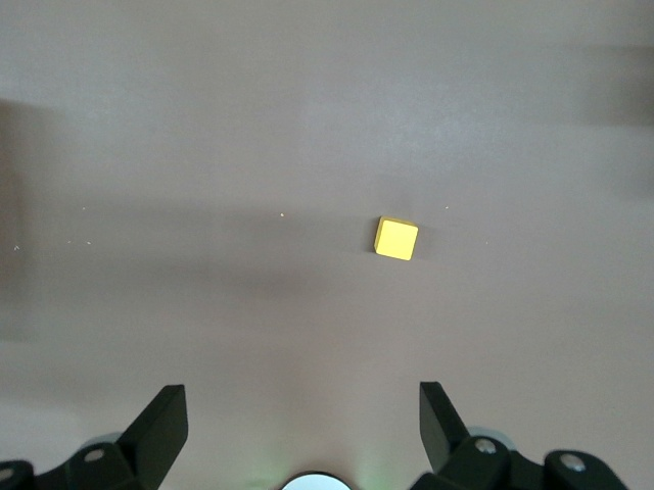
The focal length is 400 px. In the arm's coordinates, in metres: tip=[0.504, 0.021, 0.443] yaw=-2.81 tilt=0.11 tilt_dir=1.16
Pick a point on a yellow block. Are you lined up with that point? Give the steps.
Yellow block: at (395, 234)
Where the gripper would land: (340, 229)
Gap right in the image: about 0.079 m
Gap up in the image: about -0.001 m
Image right, in the arm's axes = (cos(yaw), sin(yaw)) = (cos(-2.81), sin(-2.81)) = (-0.946, -0.326)
Image up, in the arm's axes = (-sin(yaw), cos(yaw)) = (0.326, -0.946)
Move = gap right * image right + gap up * image up = 0.079 * (-0.946, -0.326) + (-0.001) * (0.326, -0.946) = (-0.075, -0.025) m
New position = tip + move = (0.504, 0.021) + (-0.075, -0.025) = (0.429, -0.004) m
Length of the move = sqrt((-0.075)^2 + (-0.025)^2) = 0.079 m
Lined up (within 0.02 m)? 0.079 >= 0.02, so no
